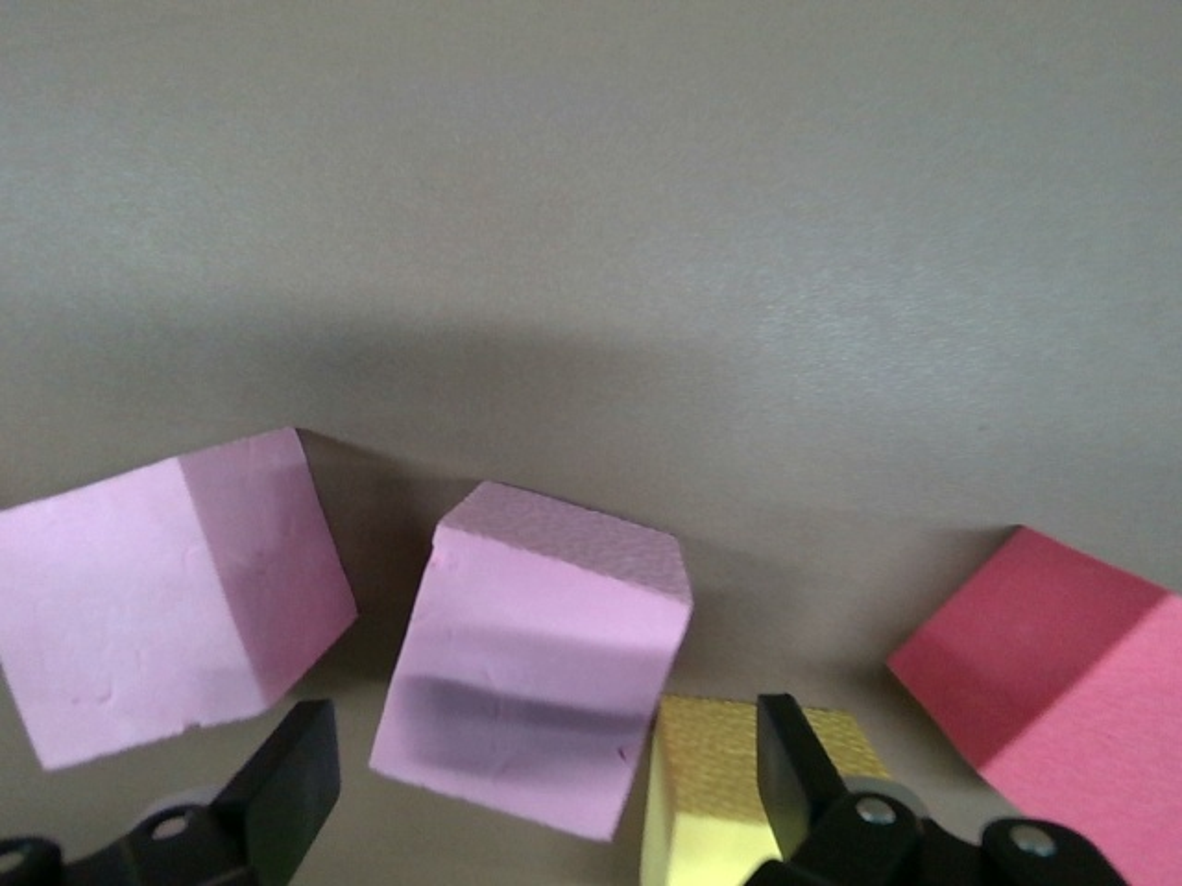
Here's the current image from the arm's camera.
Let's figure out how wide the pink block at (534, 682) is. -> 0.059 m
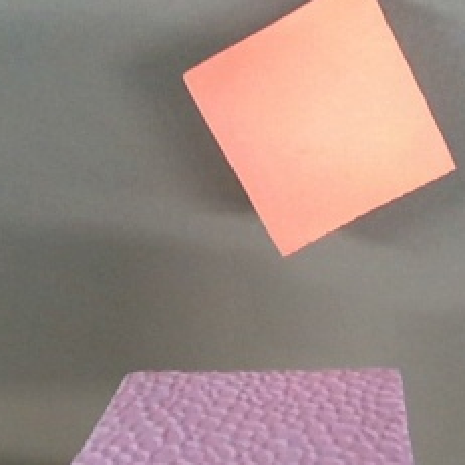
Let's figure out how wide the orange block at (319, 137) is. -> 0.058 m
